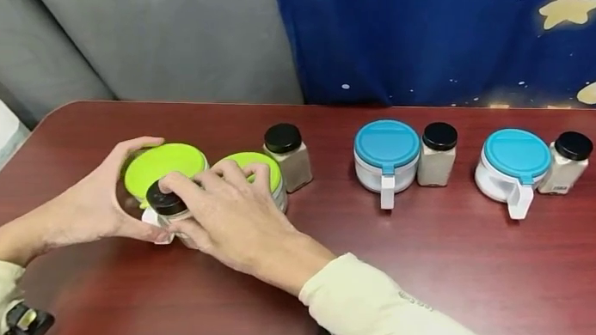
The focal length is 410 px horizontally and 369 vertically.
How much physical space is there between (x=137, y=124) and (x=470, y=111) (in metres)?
0.524

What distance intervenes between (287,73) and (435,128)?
250 millimetres

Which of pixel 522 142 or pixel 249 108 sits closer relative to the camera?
pixel 522 142

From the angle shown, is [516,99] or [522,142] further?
[516,99]

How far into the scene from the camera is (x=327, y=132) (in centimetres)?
63.5

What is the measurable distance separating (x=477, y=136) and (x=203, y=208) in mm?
391

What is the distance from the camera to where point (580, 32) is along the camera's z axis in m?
0.470

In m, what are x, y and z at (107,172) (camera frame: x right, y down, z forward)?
(-0.195, 0.002, 0.494)

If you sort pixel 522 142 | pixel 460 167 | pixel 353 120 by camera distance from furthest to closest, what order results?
pixel 353 120 > pixel 460 167 > pixel 522 142

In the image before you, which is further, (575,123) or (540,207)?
(575,123)

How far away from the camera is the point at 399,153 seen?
1.617 ft

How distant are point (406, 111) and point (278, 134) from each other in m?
0.239

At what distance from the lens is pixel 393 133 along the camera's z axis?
0.512m

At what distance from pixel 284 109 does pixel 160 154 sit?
0.739ft

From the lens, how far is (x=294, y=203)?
0.566 metres

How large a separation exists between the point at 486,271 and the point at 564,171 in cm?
17.0

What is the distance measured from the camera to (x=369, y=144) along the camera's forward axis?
0.504 meters

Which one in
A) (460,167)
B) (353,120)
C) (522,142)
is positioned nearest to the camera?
(522,142)

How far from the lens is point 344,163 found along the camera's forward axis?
0.588m

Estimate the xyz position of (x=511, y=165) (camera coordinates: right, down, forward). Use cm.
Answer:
(25.7, 0.2, 46.0)

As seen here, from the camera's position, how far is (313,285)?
36.7cm

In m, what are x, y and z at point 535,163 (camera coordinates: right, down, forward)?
(0.287, -0.001, 0.454)

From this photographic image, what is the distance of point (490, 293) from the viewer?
0.446 m
